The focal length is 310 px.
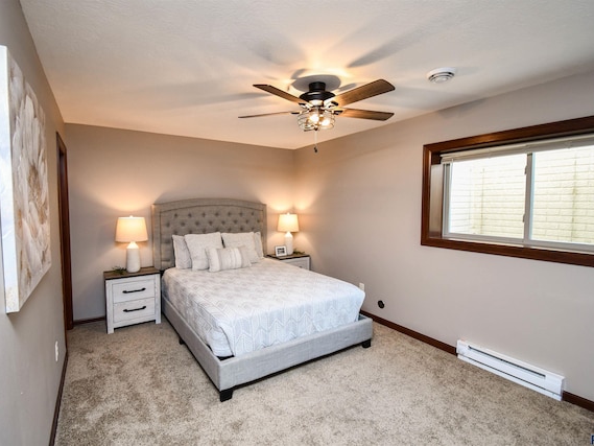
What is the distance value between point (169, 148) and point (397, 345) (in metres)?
3.75

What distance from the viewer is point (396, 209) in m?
3.69

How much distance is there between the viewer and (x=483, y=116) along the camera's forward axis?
288cm

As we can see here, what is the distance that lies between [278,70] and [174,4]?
0.86 m

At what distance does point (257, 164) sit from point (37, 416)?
4019mm

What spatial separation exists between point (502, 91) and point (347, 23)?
1791mm

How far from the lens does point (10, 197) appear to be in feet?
3.56

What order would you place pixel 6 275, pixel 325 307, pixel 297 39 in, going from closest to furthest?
pixel 6 275 < pixel 297 39 < pixel 325 307

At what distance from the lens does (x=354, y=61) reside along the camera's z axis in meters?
2.11

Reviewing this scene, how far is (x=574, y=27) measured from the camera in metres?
1.75

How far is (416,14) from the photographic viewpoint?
1613 mm

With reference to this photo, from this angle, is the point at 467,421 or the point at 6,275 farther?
the point at 467,421

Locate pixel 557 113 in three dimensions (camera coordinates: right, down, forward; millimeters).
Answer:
(2011, -846, 2457)

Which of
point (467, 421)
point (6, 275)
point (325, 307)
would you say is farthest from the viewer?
point (325, 307)

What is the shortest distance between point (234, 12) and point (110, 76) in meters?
1.31

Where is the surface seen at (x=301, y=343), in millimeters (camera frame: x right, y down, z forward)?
(34, 1057, 2737)

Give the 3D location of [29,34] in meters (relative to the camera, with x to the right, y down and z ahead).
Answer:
(-1.50, -1.06, 1.70)

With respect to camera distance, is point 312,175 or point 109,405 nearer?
point 109,405

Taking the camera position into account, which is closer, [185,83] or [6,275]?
[6,275]

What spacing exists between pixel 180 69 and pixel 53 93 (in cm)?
133

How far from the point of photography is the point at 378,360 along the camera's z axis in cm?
299

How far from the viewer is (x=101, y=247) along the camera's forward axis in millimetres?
3820

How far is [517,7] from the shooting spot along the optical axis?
1.58 metres
